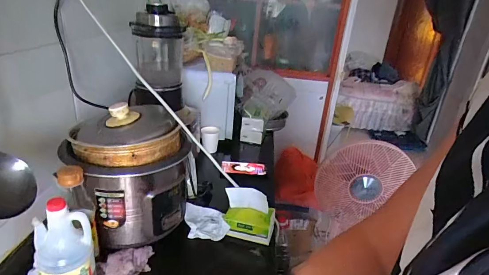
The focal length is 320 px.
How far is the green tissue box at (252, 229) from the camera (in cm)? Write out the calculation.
Edge pixels: (223, 218), (275, 218)
Physical span ≈ 13.0 cm
Span in the image = 275 − 223 = 52 px
Distance from the camera = focal length × physical span ÷ span in the image = 320 × 13.0 ÷ 52 = 80.0 cm
